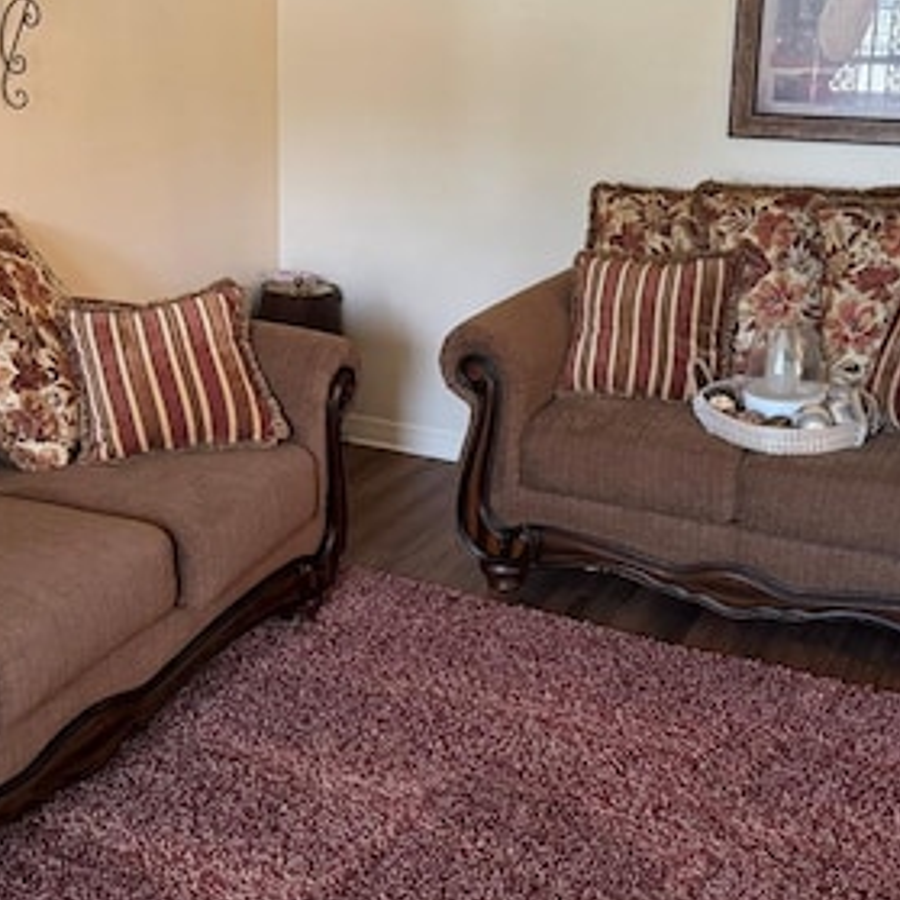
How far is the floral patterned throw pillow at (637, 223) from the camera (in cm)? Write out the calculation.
Edges: (587, 216), (701, 224)
True size: about 31.9 cm
Apparent size = sqrt((701 - 587)^2 + (224 - 216)^2) = 114 px
Focal length: about 1450 px
Distance = focal length * true size / apparent size = 1450 * 31.9 / 114 = 405.7 cm
